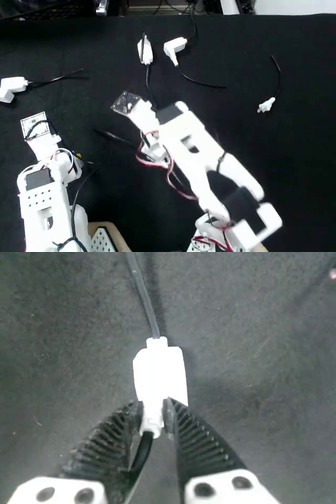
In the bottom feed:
Estimate the distance from the camera to pixel (235,324). Roughly is fine.
Approximately 135 mm.

Tell me the distance from the viewpoint to pixel (138,316). Roughly is fine.
It's about 134 mm away.

Calculate the distance from pixel (138,316) to pixel (85,304). Roughly is fine.
29 mm or so.

Estimate how far from the lens pixel (269,429) is. Roughly is fine.
Maybe 165 mm.

At what distance from the camera does pixel (18,415) appear? Roughly is fine.
Approximately 167 mm.

